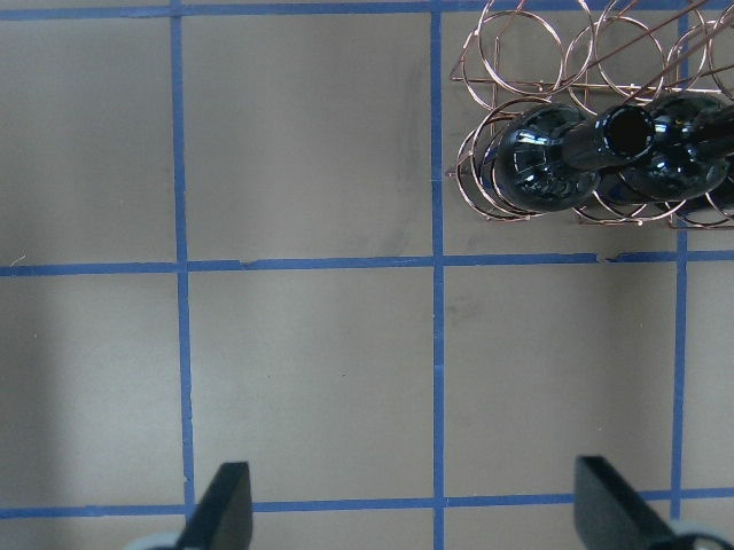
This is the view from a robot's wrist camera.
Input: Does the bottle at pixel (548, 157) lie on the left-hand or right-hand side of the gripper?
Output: right
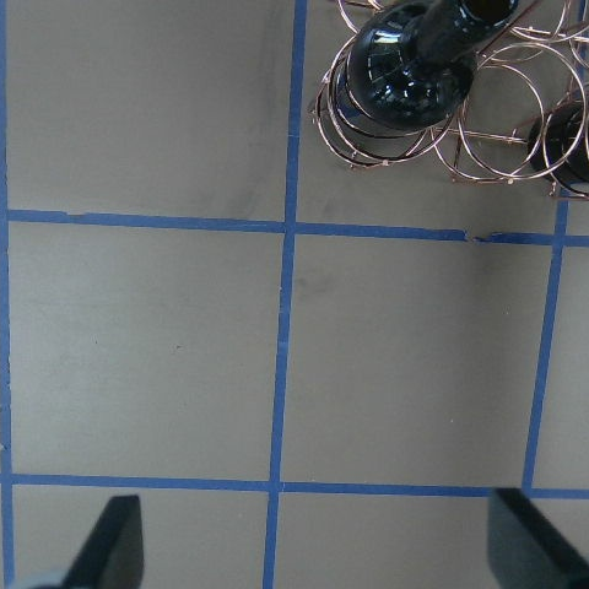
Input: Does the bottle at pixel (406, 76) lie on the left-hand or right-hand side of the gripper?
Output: right
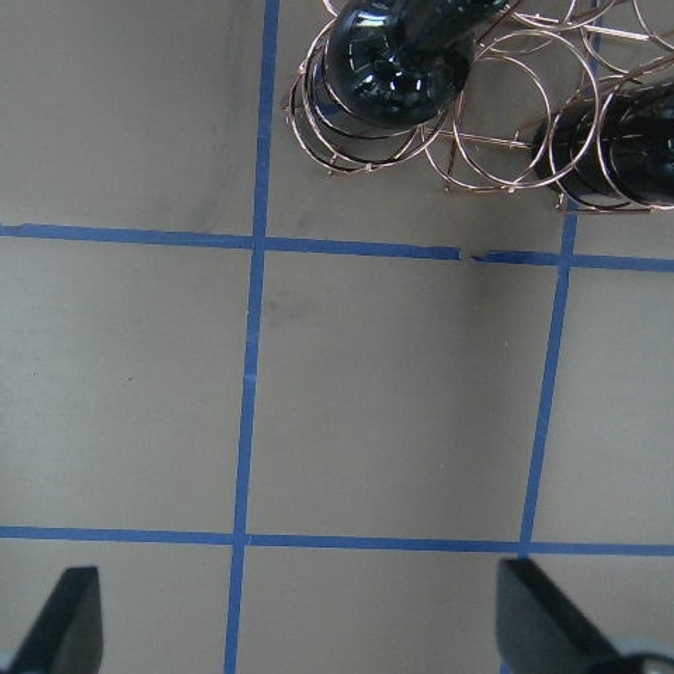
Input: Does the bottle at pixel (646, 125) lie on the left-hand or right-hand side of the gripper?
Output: right
